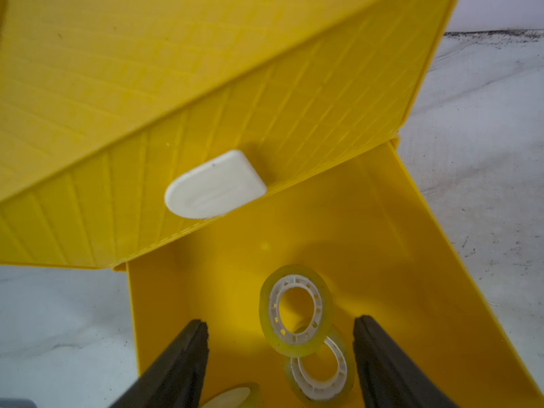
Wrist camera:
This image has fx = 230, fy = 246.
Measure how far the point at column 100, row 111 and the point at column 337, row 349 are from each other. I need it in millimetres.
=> about 169 millimetres
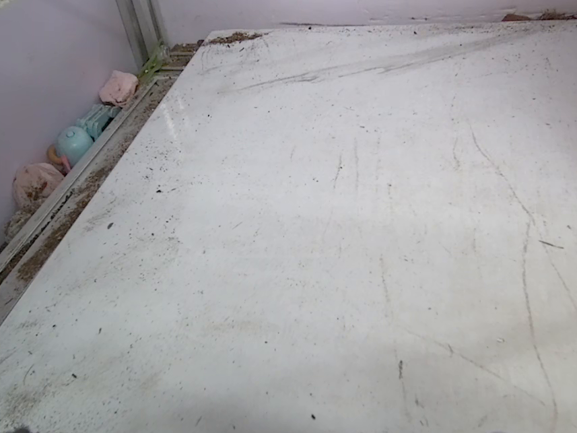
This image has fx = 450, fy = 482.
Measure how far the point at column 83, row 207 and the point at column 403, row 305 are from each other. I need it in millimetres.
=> about 217 millimetres
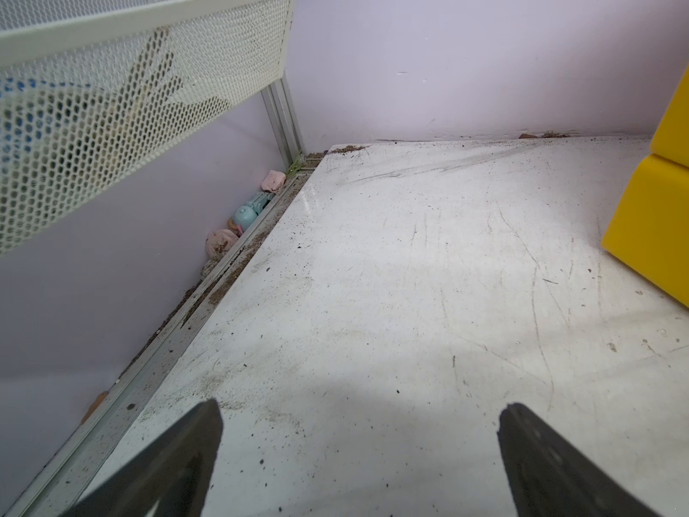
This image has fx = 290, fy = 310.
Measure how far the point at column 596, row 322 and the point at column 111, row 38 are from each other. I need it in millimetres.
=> about 288 millimetres
